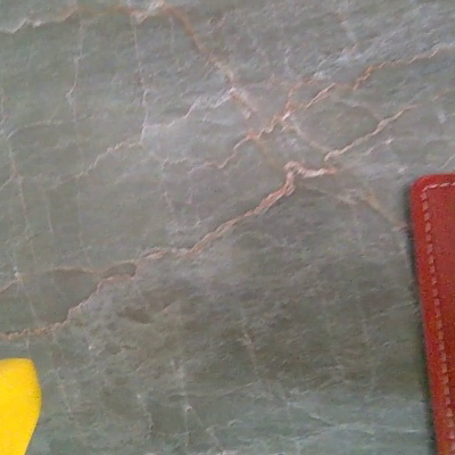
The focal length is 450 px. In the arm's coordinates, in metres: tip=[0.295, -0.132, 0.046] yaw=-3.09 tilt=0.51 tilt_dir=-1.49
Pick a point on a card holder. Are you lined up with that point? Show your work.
Card holder: at (441, 267)
Where the gripper would land: (260, 330)
Error right in the picture: about 0.051 m
Error up in the picture: about 0.017 m
Picture right, in the arm's axes = (cos(yaw), sin(yaw)) = (cos(-3.09), sin(-3.09)) = (-0.999, -0.052)
Picture up, in the arm's axes = (-sin(yaw), cos(yaw)) = (0.052, -0.999)
Move = error right * picture right + error up * picture up = 0.051 * (-0.999, -0.052) + 0.017 * (0.052, -0.999) = (-0.050, -0.020) m
Goal = tip + move = (0.295, -0.132) + (-0.050, -0.020) = (0.245, -0.152) m
Distance to move = sqrt((-0.050)^2 + (-0.020)^2) = 0.054 m
Lined up (within 0.02 m)? 0.054 >= 0.02, so no
